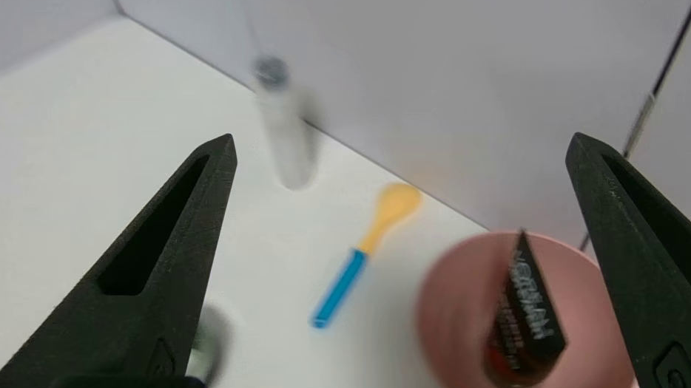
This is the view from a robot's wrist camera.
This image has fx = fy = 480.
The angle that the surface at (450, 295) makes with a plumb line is 29 deg.
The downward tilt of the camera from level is 50 deg.
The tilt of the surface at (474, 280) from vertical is 29 deg.
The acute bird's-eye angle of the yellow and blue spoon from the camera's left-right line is 54 deg.
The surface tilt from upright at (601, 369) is 28 deg.
